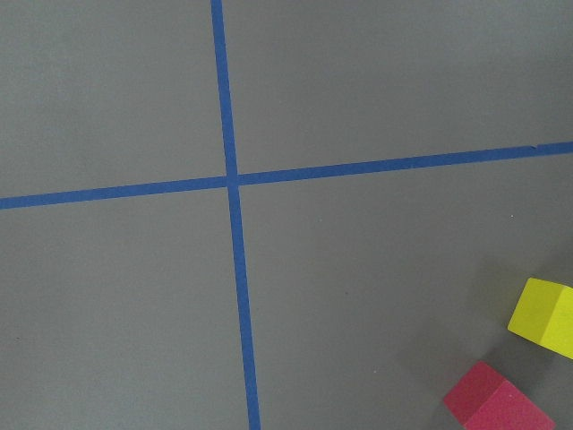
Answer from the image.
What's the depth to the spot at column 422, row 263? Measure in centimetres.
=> About 36.7 cm.
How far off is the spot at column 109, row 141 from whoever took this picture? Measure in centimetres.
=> I'd estimate 38.0 cm.
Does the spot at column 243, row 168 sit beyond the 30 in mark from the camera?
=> nope
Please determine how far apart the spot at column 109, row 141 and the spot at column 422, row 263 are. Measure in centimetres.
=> My estimate is 30.2 cm.
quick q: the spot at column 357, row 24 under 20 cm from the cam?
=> nope
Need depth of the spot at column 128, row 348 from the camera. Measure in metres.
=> It's 0.375 m away.
